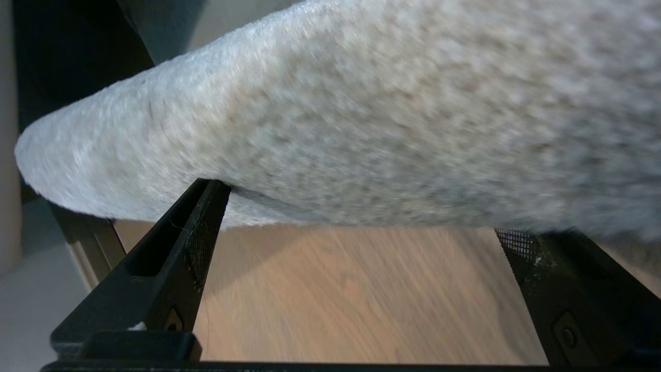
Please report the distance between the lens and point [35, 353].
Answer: 52 centimeters
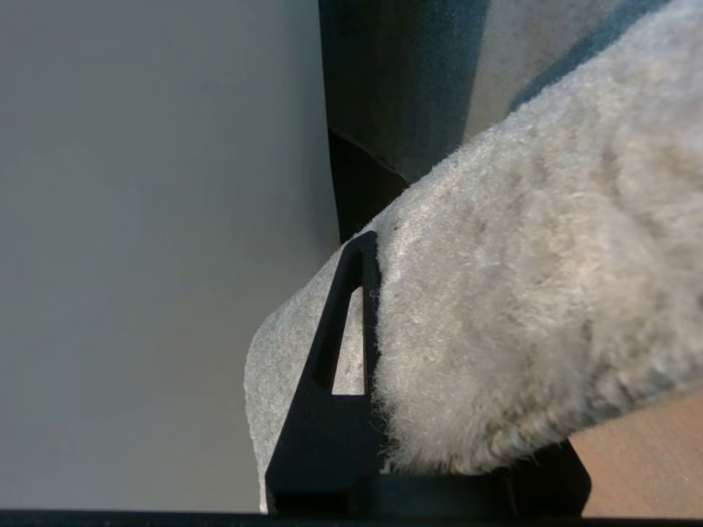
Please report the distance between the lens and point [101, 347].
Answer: 25 centimeters
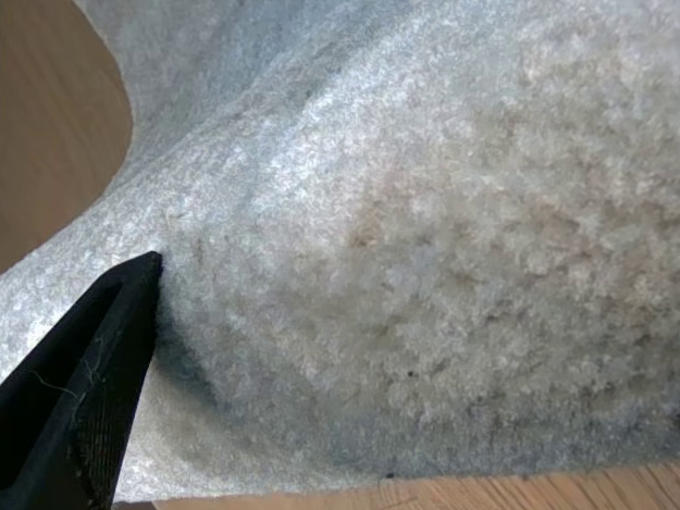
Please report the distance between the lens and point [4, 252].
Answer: 57 centimeters
